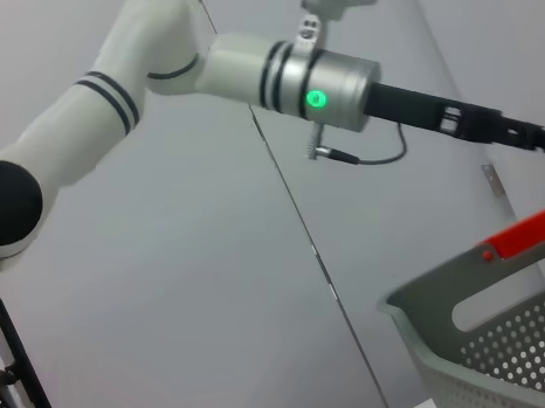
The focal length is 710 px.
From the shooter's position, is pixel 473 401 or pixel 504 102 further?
pixel 504 102

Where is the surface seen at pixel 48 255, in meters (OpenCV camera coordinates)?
(-0.306, 0.070, 0.967)

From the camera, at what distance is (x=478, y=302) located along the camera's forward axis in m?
0.96

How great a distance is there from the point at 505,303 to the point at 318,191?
290mm

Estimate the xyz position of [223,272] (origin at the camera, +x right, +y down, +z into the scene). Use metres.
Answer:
(-0.067, 0.095, 0.970)

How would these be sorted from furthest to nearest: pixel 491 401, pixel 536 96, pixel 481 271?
pixel 536 96, pixel 481 271, pixel 491 401

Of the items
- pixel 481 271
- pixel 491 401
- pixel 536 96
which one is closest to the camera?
pixel 491 401

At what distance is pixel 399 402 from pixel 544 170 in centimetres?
36.6

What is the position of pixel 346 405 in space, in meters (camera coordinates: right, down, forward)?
(0.101, 0.274, 0.978)

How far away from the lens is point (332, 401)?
0.98 meters

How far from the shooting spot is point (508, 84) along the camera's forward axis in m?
0.86

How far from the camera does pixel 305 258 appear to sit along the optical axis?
38.22 inches

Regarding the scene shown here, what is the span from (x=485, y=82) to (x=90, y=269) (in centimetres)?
57.4

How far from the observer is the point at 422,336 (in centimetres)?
62.0

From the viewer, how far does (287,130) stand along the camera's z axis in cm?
96.4

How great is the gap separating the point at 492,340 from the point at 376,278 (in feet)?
1.11

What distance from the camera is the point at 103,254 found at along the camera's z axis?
96.7cm

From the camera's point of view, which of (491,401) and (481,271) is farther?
(481,271)

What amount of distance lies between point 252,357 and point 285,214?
20.1 centimetres

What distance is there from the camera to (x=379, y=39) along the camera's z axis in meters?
0.96

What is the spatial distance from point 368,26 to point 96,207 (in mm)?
445

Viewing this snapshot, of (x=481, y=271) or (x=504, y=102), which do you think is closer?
(x=481, y=271)

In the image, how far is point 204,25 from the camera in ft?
3.14
